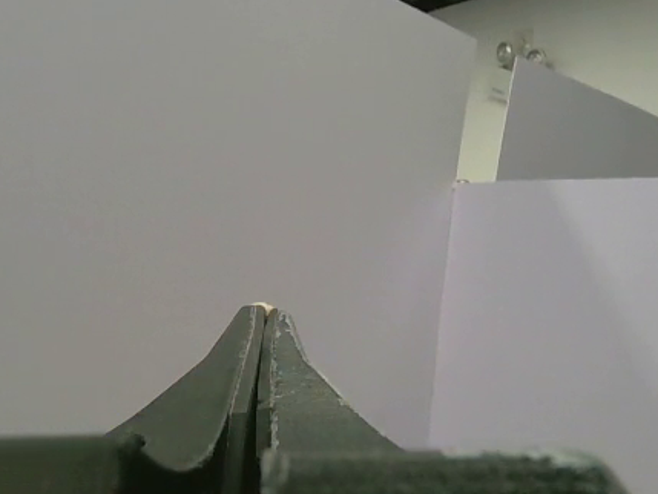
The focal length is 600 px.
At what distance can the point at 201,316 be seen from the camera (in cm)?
79.5

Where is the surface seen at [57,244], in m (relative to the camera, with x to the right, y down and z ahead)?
(-0.310, -0.003, 0.665)

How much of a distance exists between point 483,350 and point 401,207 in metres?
0.287

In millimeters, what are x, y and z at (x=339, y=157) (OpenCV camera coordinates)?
(16, -138, 915)

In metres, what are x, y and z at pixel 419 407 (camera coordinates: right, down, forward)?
(0.162, 0.289, 1.103)

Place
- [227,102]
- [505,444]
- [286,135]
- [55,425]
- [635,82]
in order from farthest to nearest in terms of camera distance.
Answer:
[635,82], [505,444], [286,135], [227,102], [55,425]

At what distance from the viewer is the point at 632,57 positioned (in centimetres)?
332.0

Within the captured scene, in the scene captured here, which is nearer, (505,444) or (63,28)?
(63,28)

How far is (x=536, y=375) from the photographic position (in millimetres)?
974

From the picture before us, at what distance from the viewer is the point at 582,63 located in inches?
138.58

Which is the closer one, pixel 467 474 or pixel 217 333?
pixel 467 474

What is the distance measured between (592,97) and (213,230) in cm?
93.0

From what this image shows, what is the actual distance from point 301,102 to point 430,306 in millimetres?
448

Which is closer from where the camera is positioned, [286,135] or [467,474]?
[467,474]

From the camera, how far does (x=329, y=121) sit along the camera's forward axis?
893 mm

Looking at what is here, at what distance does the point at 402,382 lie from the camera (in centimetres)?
106.6

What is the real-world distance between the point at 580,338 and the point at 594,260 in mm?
119

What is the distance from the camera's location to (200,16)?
0.746m

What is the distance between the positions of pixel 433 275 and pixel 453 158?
0.692ft

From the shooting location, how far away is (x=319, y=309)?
0.927 m

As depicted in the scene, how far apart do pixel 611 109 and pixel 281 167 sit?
878 millimetres

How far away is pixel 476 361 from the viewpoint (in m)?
1.063

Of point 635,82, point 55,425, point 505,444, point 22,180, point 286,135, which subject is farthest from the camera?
point 635,82
